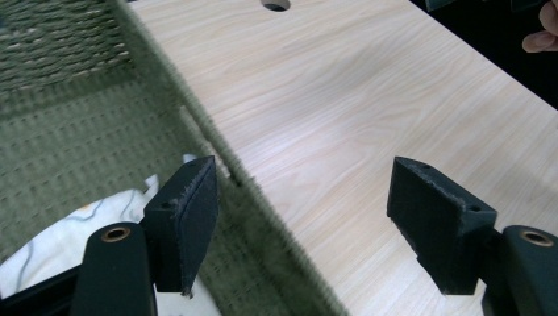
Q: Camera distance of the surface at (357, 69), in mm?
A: 412
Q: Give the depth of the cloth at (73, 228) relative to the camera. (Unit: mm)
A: 217
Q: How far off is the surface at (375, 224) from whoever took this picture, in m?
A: 0.295
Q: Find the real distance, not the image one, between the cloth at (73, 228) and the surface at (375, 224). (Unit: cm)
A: 26.9
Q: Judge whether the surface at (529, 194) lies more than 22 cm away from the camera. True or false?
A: True
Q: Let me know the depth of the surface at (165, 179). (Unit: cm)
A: 27.3
